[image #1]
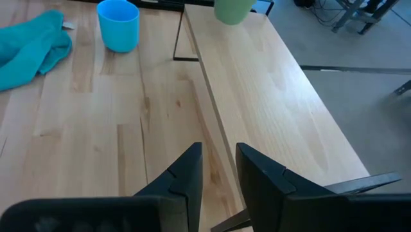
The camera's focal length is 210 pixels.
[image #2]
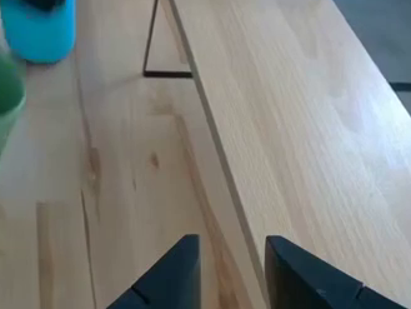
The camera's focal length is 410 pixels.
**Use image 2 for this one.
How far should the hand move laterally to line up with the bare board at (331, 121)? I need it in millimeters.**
97 millimetres right

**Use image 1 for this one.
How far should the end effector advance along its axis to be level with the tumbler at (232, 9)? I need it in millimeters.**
About 324 millimetres

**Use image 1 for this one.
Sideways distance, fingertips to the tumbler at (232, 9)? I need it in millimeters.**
40 millimetres right

